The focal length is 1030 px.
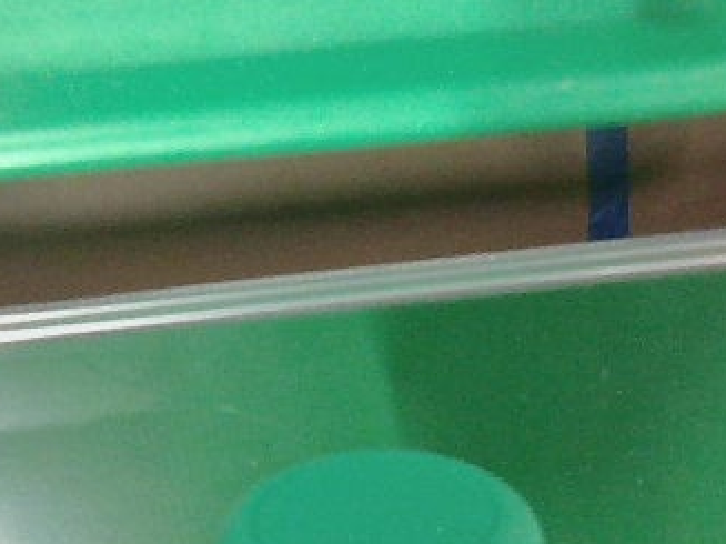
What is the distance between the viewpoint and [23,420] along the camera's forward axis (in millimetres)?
200

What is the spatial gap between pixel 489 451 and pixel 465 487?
0.071 meters

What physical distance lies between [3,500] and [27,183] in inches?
3.43

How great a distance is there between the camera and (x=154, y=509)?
0.673 feet

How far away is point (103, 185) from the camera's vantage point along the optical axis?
257 mm

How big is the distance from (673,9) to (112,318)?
0.481 feet

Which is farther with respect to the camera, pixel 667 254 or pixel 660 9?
pixel 660 9

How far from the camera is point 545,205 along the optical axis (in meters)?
0.262

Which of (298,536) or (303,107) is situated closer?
(298,536)

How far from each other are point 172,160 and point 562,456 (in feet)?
0.348

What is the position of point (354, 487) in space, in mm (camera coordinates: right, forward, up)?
(-1, 136, -29)

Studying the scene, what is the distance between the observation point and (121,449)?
0.663 ft

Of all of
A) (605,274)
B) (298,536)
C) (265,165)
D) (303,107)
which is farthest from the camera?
(265,165)

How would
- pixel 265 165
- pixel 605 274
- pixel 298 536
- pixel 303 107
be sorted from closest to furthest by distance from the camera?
pixel 298 536 → pixel 605 274 → pixel 303 107 → pixel 265 165

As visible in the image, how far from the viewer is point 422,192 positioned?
0.855 feet

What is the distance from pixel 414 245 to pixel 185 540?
0.097m

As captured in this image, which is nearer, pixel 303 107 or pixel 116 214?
pixel 303 107

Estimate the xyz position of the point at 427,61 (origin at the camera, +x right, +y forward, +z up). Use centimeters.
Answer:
(1.4, 24.2, 4.8)

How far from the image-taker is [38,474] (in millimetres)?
203

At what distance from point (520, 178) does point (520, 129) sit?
0.093 ft

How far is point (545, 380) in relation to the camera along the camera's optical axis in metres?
0.201

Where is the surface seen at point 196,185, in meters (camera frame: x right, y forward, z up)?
(-0.041, 0.258, 0.021)

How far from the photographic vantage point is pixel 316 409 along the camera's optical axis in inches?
7.93
